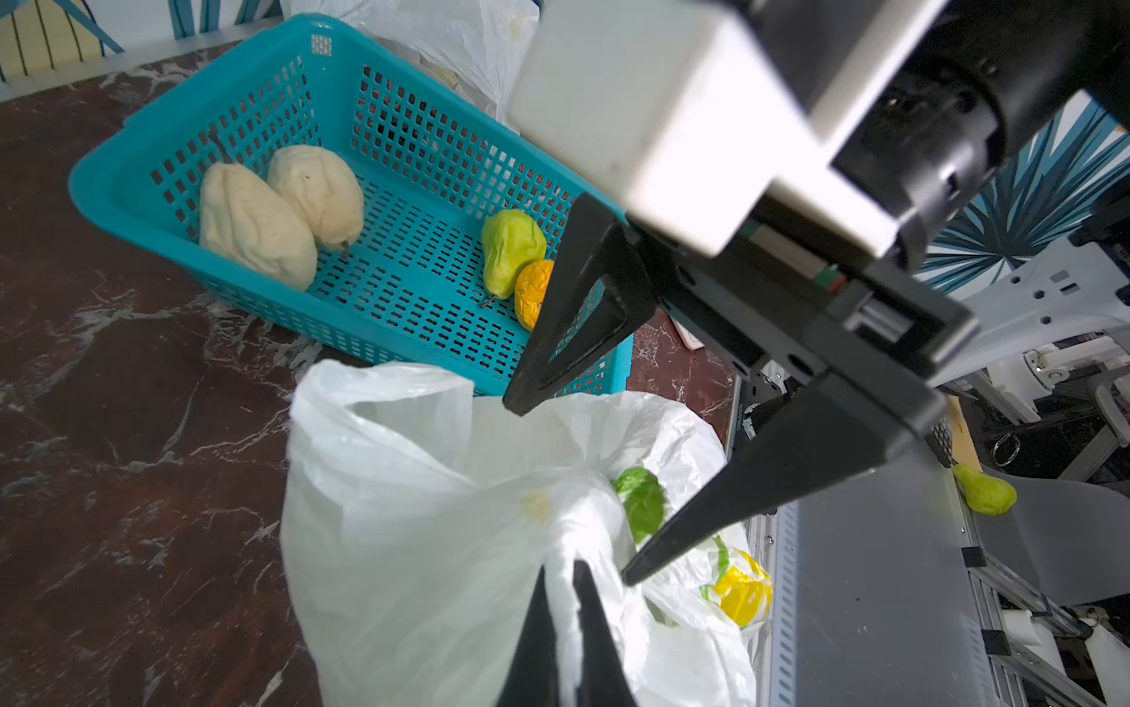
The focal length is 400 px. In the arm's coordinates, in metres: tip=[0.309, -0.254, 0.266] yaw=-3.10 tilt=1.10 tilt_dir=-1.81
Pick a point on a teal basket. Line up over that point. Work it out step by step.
Teal basket: pixel (195, 97)
Spot straight below the gripper: (401, 603)
Gap right in the image ≈ -0.197 m
Gap up in the image ≈ 0.259 m
Image right, in the arm's axes = (cos(yaw), sin(yaw)) = (cos(-3.10), sin(-3.10)) = (-0.999, -0.042)
Image up, in the arm's axes = (-sin(yaw), cos(yaw)) = (0.042, -0.999)
Move = gap right × image right + gap up × image up = -0.197 × (-0.999, -0.042) + 0.259 × (0.042, -0.999) = (0.208, -0.250) m
Goal = tip + move = (0.309, -0.254) + (0.208, -0.250) = (0.517, -0.504) m
Length of the move = √(0.208² + (-0.250)²) = 0.325 m
Lined up before the move (within 0.02 m)? 0.325 ≥ 0.02, so no
